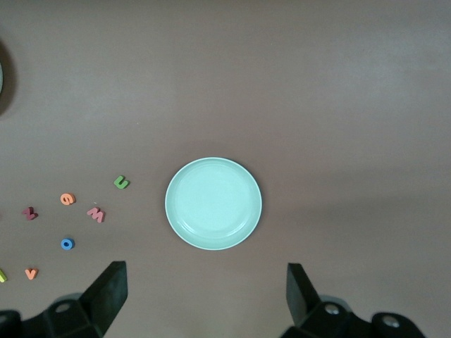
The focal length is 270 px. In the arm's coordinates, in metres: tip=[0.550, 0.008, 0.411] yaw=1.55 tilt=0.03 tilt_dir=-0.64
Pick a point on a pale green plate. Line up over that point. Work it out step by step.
Pale green plate: at (213, 204)
Spot straight below the gripper: (223, 171)
Gap right in the picture ≈ -0.023 m
Gap up in the picture ≈ -0.073 m
Picture right, in the arm's axes = (cos(yaw), sin(yaw)) = (cos(1.55), sin(1.55)) = (0.021, 1.000)
Picture up, in the arm's axes = (-sin(yaw), cos(yaw)) = (-1.000, 0.021)
Move = gap right * picture right + gap up * picture up = -0.023 * (0.021, 1.000) + (-0.073) * (-1.000, 0.021) = (0.073, -0.025) m
Target = tip + move = (0.550, 0.008) + (0.073, -0.025) = (0.623, -0.017) m
Distance to move = sqrt(0.073^2 + (-0.025)^2) = 0.077 m
Lined up before moving (within 0.02 m)? 0.077 >= 0.02, so no
